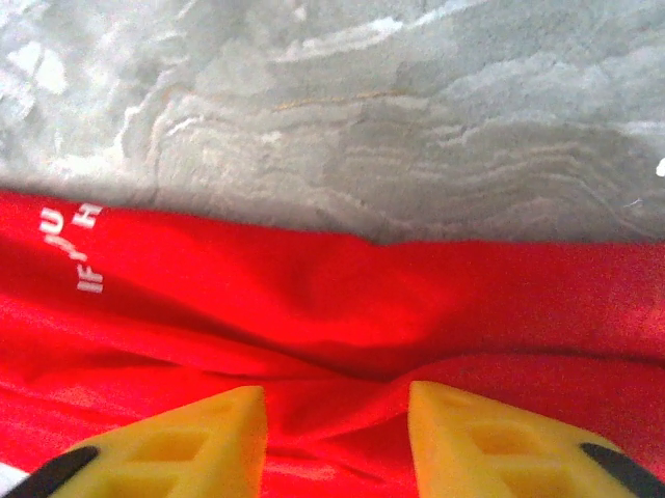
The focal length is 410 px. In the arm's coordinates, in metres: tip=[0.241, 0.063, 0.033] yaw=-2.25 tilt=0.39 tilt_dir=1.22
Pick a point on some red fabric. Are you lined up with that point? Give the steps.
Red fabric: at (209, 306)
Where the gripper would land: (343, 390)
Gap right in the picture ~ -0.038 m
Gap up in the picture ~ 0.013 m
Picture right, in the arm's axes = (cos(yaw), sin(yaw)) = (cos(-2.25), sin(-2.25)) = (-0.628, -0.778)
Picture up, in the arm's axes = (-sin(yaw), cos(yaw)) = (0.778, -0.628)
Move = gap right * picture right + gap up * picture up = -0.038 * (-0.628, -0.778) + 0.013 * (0.778, -0.628) = (0.034, 0.021) m
New position = tip + move = (0.241, 0.063) + (0.034, 0.021) = (0.275, 0.084) m
Length of the move = sqrt(0.034**2 + 0.021**2) = 0.040 m
Lined up (within 0.02 m)? 0.040 >= 0.02, so no
